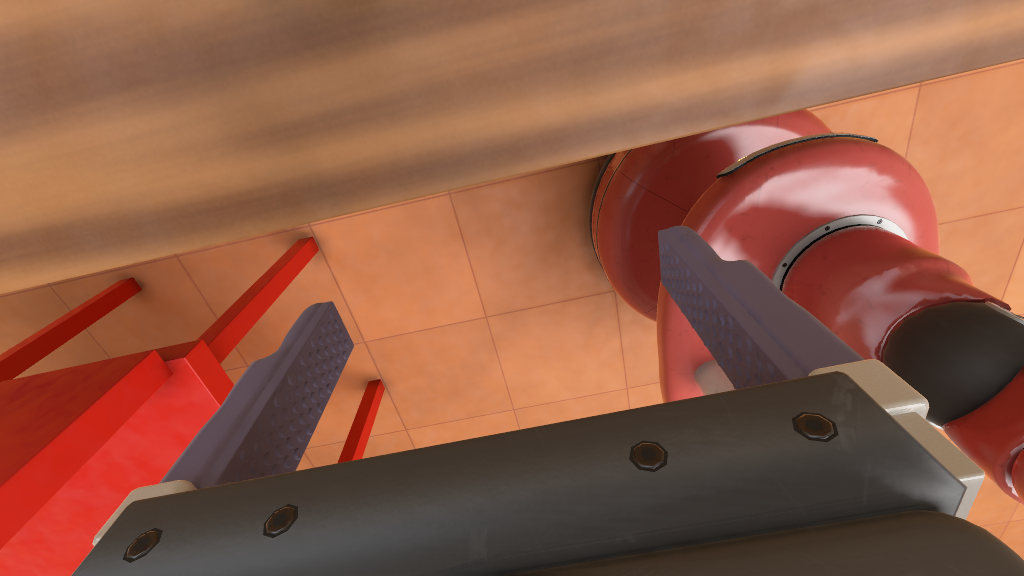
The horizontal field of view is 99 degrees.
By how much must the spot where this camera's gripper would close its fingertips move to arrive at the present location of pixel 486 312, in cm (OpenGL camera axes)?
(-5.8, -6.0, -94.3)

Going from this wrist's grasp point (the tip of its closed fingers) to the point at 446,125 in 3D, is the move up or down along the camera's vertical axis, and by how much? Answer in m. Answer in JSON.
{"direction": "up", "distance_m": 0.068}

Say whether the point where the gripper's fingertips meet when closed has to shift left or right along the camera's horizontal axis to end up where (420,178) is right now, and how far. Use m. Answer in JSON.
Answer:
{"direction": "left", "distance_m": 0.035}

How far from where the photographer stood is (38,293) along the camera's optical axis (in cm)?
103.4

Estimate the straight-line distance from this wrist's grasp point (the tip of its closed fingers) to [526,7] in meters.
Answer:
0.105

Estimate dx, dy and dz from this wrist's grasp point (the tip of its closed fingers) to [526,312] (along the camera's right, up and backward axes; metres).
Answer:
(0.041, -0.060, -0.946)

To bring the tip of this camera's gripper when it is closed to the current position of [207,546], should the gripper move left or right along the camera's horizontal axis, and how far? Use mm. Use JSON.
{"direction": "left", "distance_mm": 36}

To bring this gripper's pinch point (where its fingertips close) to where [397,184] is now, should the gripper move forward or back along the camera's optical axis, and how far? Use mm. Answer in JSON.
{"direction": "forward", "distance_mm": 41}

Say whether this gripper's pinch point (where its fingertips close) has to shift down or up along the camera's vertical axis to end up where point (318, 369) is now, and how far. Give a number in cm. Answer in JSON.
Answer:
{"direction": "down", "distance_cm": 2.3}

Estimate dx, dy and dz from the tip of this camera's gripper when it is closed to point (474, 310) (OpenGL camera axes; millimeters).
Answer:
(-87, -54, -939)

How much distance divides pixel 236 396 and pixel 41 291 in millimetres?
1377

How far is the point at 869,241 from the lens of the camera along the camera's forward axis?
47.9cm

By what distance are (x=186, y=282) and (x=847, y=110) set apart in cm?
148.0

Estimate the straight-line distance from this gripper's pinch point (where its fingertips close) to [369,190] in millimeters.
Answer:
83

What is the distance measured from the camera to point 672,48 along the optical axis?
0.561 ft

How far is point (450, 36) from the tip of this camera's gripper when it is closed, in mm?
99

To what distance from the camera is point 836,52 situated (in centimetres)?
17.3

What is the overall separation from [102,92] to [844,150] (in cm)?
61.5

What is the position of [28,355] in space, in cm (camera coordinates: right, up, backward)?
(-86.0, -12.0, -78.8)

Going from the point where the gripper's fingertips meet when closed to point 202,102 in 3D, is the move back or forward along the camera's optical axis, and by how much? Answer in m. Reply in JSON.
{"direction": "forward", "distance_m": 0.023}
